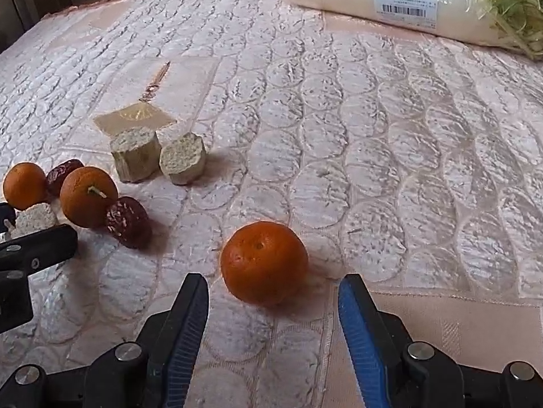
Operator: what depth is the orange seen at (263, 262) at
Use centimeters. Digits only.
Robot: 12.7
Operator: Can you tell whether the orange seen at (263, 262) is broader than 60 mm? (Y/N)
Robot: N
